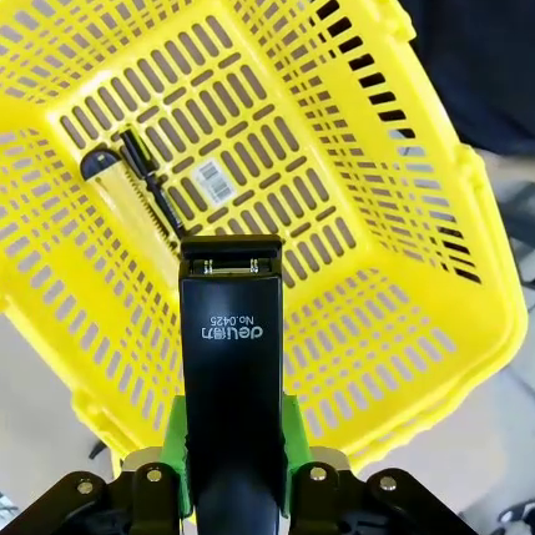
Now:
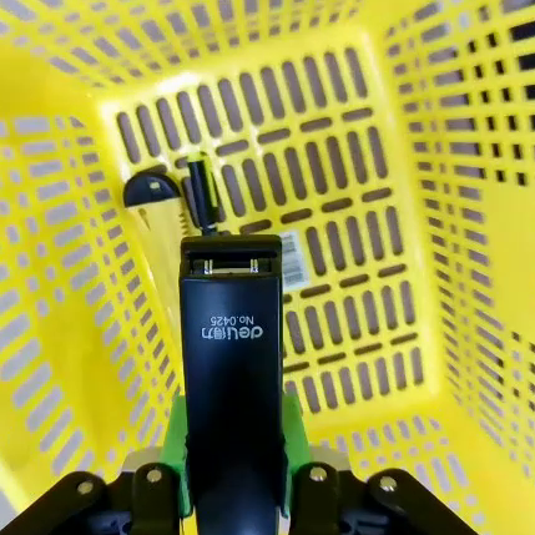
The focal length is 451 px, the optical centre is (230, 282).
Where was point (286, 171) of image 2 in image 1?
[192, 117]
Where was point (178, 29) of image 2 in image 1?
[83, 44]
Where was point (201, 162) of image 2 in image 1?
[129, 131]
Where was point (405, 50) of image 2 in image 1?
[243, 3]
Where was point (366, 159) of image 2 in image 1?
[246, 89]
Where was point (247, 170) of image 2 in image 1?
[164, 126]
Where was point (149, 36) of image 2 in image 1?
[65, 56]
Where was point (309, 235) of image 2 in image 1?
[224, 157]
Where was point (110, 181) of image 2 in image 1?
[68, 166]
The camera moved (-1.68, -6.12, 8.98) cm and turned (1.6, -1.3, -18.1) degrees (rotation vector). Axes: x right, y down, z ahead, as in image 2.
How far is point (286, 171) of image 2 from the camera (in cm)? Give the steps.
In image 1: (192, 117)
Lens distortion: too large to triangulate
Depth by eye ≈ 28.1 cm
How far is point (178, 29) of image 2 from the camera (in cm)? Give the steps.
In image 1: (83, 44)
Lens distortion: too large to triangulate
Depth by eye ≈ 19.7 cm
